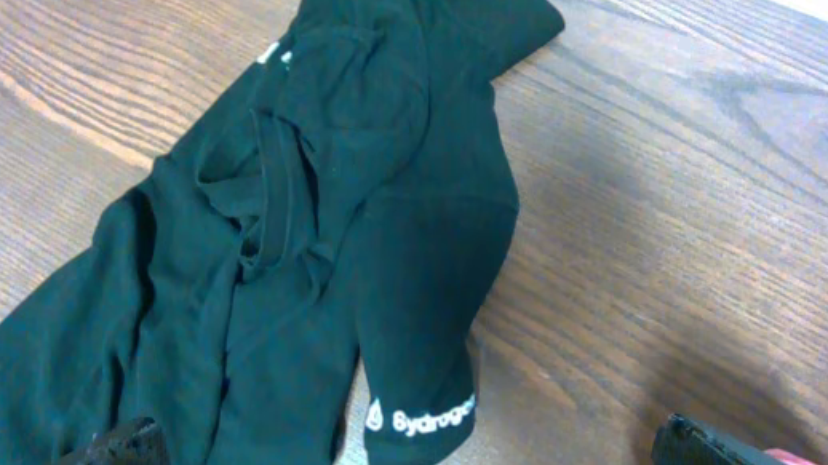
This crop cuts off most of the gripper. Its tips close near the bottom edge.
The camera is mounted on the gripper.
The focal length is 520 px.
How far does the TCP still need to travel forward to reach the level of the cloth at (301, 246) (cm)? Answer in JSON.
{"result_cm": 20.1}
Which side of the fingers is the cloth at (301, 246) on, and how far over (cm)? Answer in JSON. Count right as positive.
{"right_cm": -6.4}
